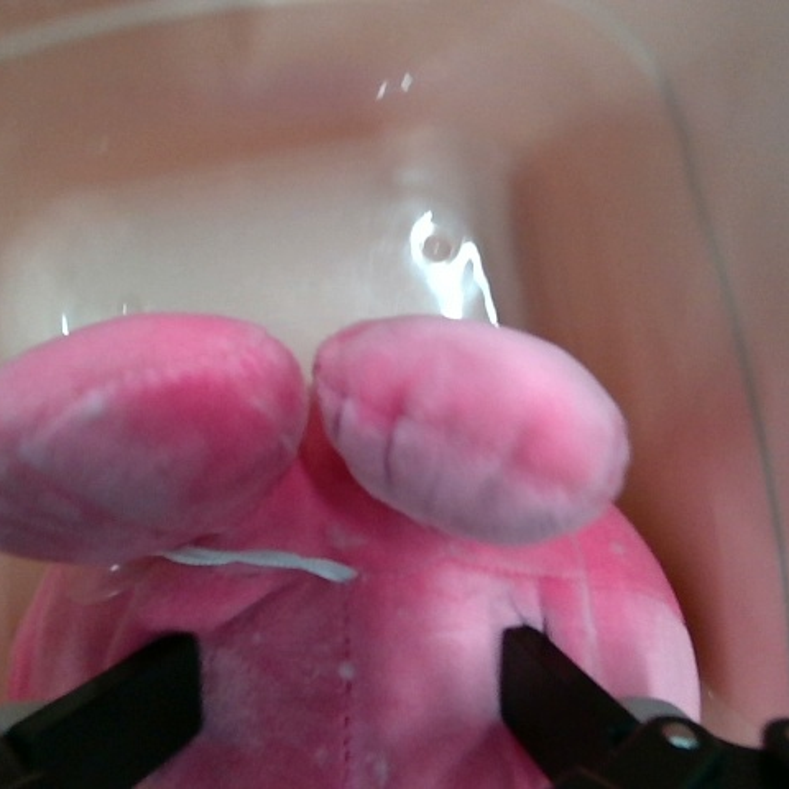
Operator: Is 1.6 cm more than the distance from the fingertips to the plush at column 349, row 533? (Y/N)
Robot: N
